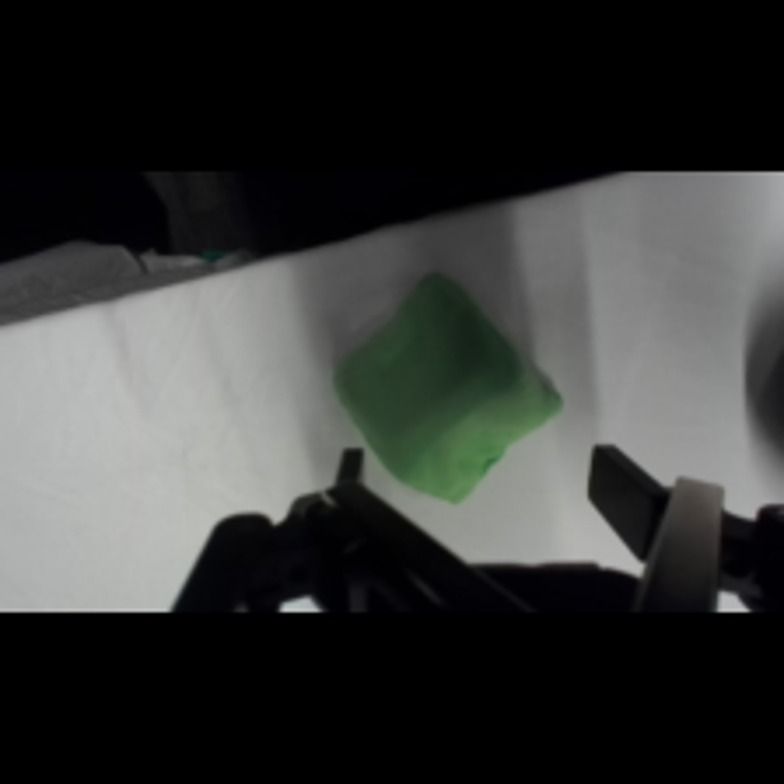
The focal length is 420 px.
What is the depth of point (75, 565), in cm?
24.5
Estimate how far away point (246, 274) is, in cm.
20.8
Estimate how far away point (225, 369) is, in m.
0.22
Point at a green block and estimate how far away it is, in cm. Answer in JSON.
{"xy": [439, 393], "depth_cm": 20.0}
